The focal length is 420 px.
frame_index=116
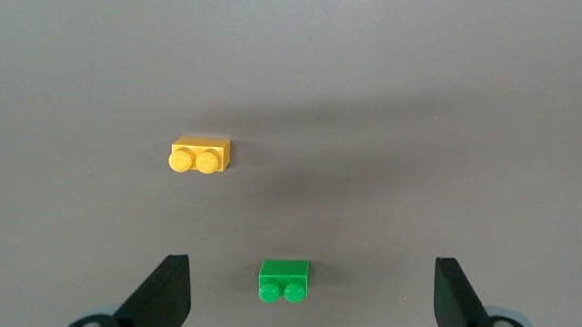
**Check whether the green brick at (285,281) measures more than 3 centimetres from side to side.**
Yes.

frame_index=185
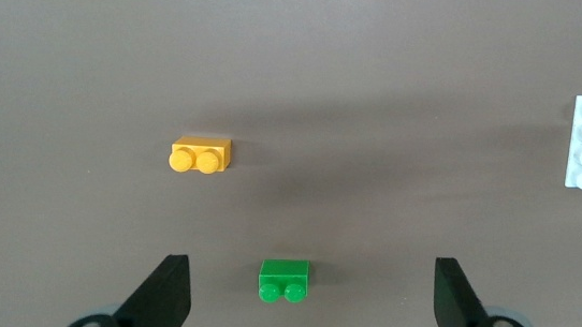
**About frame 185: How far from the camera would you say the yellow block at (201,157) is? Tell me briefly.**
It's roughly 48.5 centimetres from the lens.

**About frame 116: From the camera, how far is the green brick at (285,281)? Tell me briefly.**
Around 53.5 centimetres.

